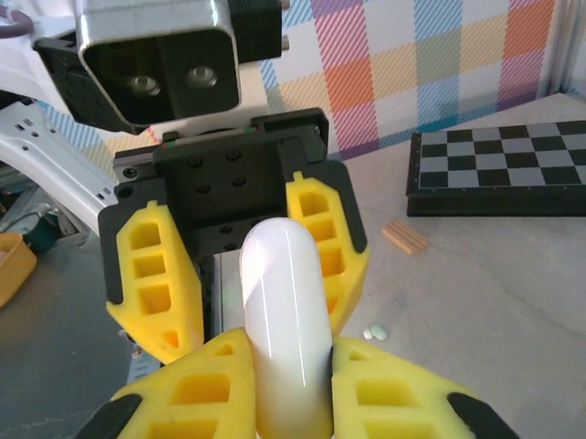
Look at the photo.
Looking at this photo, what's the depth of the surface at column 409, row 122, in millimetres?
It's 758 millimetres away.

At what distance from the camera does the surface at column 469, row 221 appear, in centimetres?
51.5 centimetres from the camera.

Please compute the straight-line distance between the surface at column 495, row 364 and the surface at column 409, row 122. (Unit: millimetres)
It's about 533 millimetres.

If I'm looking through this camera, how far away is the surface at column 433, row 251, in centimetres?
It's roughly 49.2 centimetres from the lens.

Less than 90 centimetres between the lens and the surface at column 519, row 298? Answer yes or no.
yes

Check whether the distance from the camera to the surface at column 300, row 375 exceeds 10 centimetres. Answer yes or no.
no

